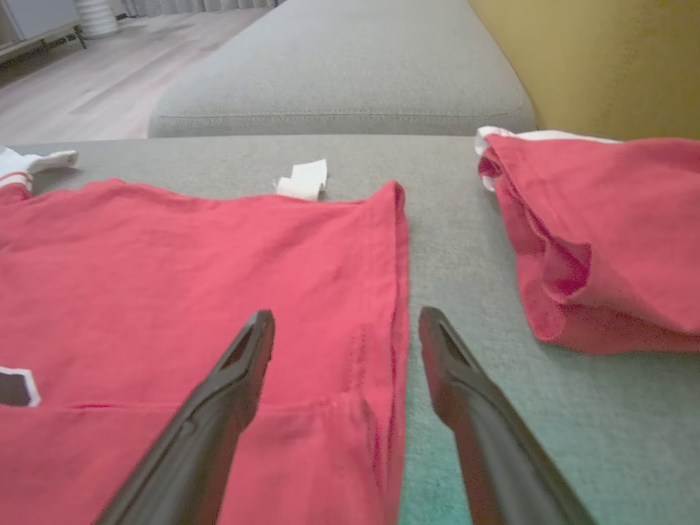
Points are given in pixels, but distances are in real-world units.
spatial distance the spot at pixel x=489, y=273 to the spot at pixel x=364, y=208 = 0.075 m.
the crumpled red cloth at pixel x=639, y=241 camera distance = 0.145 m.
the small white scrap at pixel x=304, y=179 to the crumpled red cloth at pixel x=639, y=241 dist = 0.186 m.
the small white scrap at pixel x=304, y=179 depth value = 0.248 m.
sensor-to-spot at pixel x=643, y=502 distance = 0.108 m.
